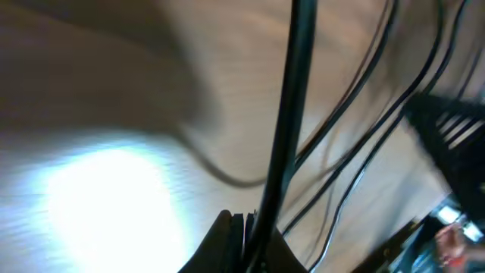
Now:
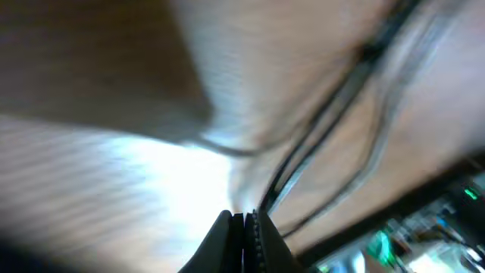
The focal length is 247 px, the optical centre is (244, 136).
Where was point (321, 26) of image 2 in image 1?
[301, 185]
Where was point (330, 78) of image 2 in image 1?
[302, 205]
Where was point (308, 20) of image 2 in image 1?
[296, 184]
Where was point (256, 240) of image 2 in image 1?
on the gripper
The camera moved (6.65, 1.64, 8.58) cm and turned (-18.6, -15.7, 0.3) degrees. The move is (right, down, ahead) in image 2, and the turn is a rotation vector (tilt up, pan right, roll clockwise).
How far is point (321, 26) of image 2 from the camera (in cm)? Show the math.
Match in image 1: (301, 185)
Lens distortion: small
With the camera's turn undone = (301, 185) rotated by (18.6, 15.7, -0.3) degrees = (379, 104)
Parallax in y = 104 − 26 = 78 px
Pixels from centre = 104 − 136 = -32 px
Depth = (focal length × move down − pixels from centre × move ahead) / parallax = (247 × 1.64 − (-32) × 8.58) / 78 = (405.08 − (-274.56)) / 78 = 679.64 / 78 = 8.7 cm
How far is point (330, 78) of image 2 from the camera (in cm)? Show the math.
Match in image 1: (302, 205)
Lens distortion: small
With the camera's turn undone = (302, 205) rotated by (18.6, 15.7, -0.3) degrees = (377, 125)
Parallax in x = 377 − 330 = 47 px
Pixels from centre = 377 − 244 = 133 px
Depth = (focal length × move right − pixels from centre × move ahead) / parallax = (247 × 6.65 − 133 × 8.58) / 47 = (1642.55 − 1141.14) / 47 = 501.41 / 47 = 10.7 cm
